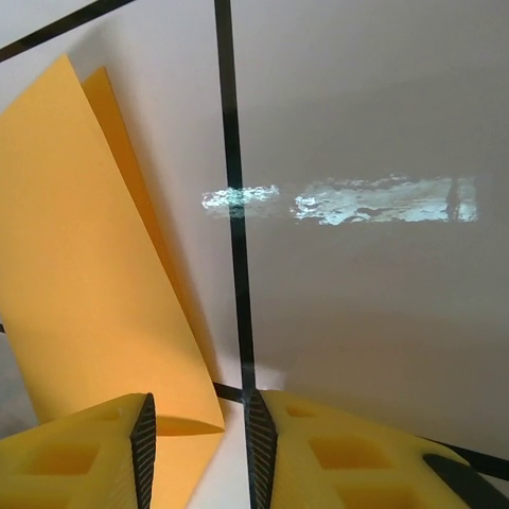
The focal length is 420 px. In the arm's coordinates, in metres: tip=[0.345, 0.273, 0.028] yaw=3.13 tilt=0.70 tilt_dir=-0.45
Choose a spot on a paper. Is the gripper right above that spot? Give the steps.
Paper: at (68, 276)
Going straight down, the gripper lands at: (239, 386)
Gap right in the image ≈ -0.063 m
Gap up in the image ≈ 0.021 m
Image right, in the arm's axes = (cos(yaw), sin(yaw)) = (cos(3.13), sin(3.13)) = (-1.000, 0.012)
Image up, in the arm's axes = (-sin(yaw), cos(yaw)) = (-0.012, -1.000)
Move = gap right · image right + gap up · image up = -0.063 · (-1.000, 0.012) + 0.021 · (-0.012, -1.000) = (0.063, -0.022) m
Goal = tip + move = (0.345, 0.273) + (0.063, -0.022) = (0.408, 0.251) m
Distance to move = √(0.063² + (-0.022)²) = 0.067 m
Lined up (within 0.02 m)? 0.067 ≥ 0.02, so no
